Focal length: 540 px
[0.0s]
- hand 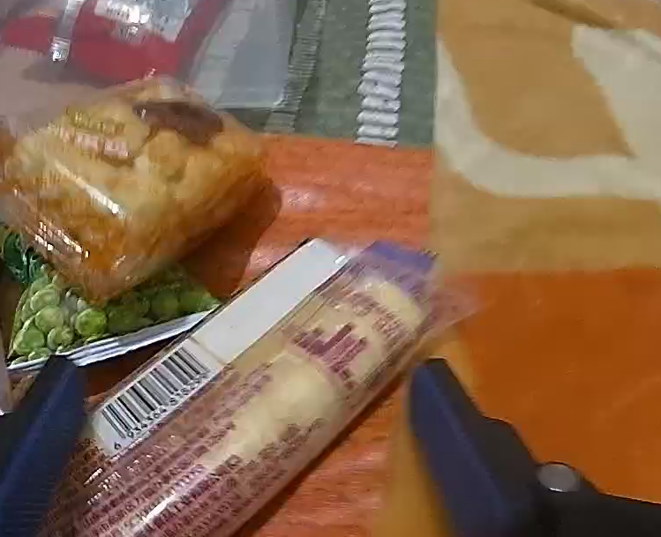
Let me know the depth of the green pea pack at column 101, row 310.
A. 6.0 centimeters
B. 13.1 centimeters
B. 13.1 centimeters
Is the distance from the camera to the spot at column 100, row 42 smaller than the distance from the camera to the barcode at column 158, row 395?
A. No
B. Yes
A. No
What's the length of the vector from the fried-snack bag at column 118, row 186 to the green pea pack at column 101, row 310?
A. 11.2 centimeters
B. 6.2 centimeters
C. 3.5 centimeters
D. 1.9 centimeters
C. 3.5 centimeters
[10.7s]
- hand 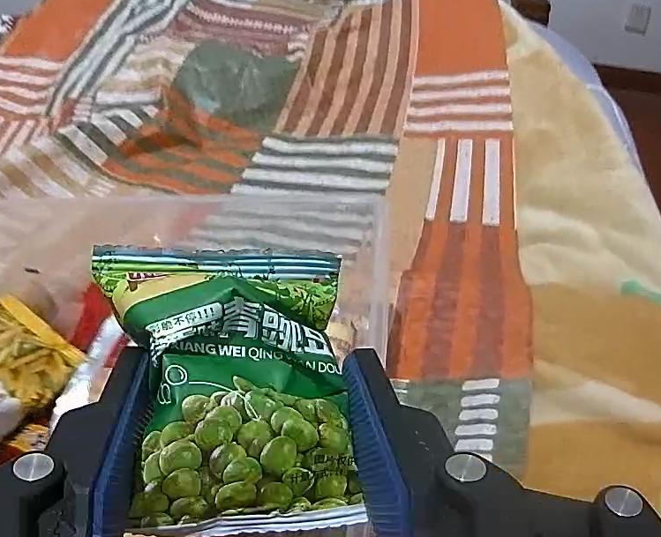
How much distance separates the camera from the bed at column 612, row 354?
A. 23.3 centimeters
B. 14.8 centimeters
A. 23.3 centimeters
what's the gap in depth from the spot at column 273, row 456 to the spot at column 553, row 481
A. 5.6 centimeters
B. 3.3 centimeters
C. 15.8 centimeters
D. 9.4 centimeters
D. 9.4 centimeters
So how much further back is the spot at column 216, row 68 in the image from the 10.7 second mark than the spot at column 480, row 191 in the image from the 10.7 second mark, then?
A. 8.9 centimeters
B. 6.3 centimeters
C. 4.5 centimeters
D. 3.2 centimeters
A. 8.9 centimeters
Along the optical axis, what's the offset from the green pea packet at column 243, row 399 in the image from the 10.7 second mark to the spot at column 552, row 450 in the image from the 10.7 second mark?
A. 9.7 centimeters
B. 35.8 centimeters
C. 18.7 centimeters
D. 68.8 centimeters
A. 9.7 centimeters
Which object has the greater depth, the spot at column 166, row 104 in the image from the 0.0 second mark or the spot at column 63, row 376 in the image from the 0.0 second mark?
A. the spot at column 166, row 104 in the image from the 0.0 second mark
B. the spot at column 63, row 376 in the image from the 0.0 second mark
A. the spot at column 166, row 104 in the image from the 0.0 second mark
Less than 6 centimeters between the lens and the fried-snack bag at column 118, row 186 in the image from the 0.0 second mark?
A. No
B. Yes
A. No
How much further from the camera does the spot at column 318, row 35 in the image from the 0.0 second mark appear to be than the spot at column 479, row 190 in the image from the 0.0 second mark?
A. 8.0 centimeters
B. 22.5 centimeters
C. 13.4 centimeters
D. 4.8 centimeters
D. 4.8 centimeters
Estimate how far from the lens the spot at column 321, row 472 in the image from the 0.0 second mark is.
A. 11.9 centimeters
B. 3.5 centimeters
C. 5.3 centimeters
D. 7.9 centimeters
A. 11.9 centimeters
